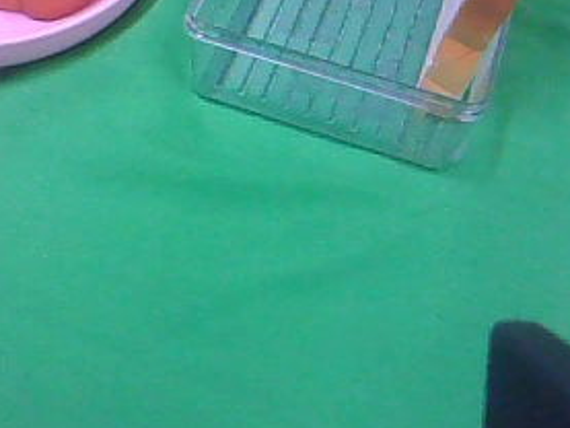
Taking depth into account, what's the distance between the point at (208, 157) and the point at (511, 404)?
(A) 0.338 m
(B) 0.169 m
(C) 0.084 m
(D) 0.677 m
(A)
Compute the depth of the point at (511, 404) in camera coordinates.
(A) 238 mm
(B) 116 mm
(B)
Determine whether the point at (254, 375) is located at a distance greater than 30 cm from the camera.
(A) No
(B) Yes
(B)
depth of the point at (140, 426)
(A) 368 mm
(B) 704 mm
(A)
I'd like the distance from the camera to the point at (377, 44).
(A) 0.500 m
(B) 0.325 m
(A)
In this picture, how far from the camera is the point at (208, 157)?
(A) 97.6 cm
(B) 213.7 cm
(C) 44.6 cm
(C)
